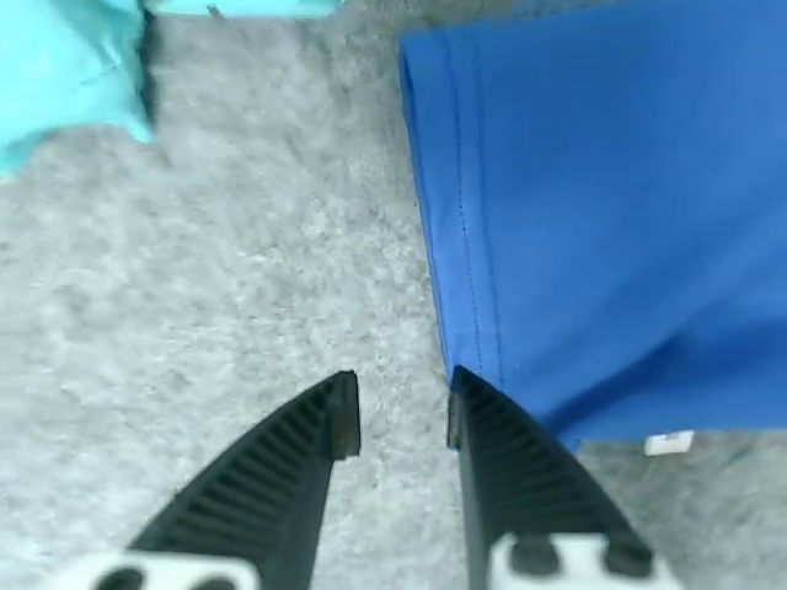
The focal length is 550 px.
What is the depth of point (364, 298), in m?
0.188
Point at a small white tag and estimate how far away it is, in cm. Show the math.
Pixel: (669, 443)
Endpoints: (645, 446), (693, 441)
Apparent span = √((693 − 645)² + (446 − 441)²) = 48 px
Actual span ≈ 1.7 cm
Distance = focal length × actual span ÷ apparent span = 550 × 1.7 ÷ 48 = 19.5 cm
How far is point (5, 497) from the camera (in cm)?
21.5
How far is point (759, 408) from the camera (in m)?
0.181
